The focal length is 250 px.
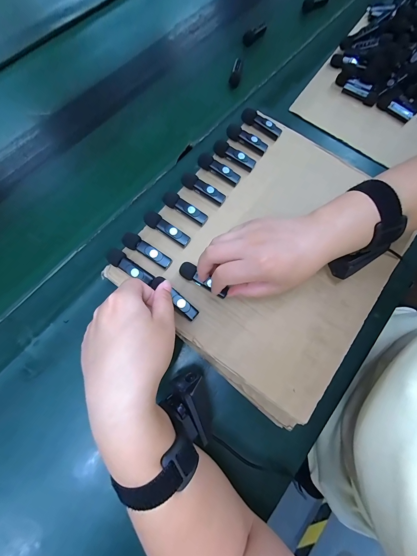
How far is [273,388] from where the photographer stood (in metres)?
0.282

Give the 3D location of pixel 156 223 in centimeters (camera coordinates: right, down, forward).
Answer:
(-6.7, -7.0, 31.5)

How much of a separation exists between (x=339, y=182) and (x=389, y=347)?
0.245m

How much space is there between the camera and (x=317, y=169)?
0.361 m

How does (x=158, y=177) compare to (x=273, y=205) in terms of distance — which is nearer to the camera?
(x=273, y=205)

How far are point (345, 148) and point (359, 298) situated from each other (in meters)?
0.283

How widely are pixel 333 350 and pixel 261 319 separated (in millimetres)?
92

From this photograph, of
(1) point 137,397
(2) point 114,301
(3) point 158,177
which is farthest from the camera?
(3) point 158,177

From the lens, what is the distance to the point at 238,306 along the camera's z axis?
1.000 ft

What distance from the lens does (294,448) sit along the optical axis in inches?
12.30

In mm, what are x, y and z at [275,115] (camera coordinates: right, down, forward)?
(124, -304, 460)

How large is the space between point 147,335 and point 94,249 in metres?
0.231

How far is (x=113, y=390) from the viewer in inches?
6.69

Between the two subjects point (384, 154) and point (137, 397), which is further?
point (384, 154)

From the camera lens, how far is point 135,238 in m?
0.307

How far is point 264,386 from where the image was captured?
0.281m

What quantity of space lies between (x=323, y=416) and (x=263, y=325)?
156 mm

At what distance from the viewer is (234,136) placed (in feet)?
1.189

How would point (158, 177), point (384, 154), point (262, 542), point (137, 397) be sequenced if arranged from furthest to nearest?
point (384, 154) > point (158, 177) > point (262, 542) > point (137, 397)

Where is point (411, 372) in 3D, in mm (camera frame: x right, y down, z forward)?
(194, 90, 235)

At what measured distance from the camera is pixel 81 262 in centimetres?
35.9

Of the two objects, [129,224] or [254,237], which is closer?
[254,237]

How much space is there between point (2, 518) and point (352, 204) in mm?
507
